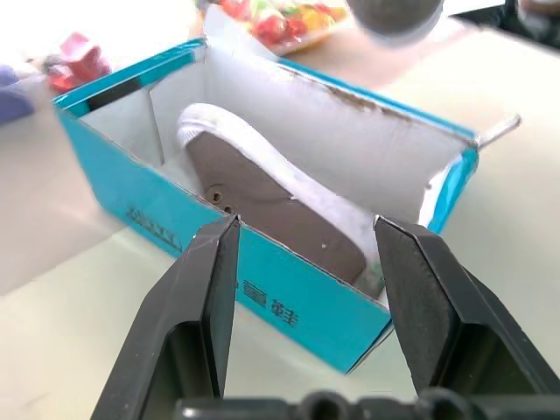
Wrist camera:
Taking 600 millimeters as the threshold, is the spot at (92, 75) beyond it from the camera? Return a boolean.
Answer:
false
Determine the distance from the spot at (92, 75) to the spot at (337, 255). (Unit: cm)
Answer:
30.0 centimeters
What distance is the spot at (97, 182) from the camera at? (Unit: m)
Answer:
0.238 meters
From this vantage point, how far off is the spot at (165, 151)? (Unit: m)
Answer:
0.295 meters
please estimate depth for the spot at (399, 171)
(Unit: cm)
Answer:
24.5 centimeters
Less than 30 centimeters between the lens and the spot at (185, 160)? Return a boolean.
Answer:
true
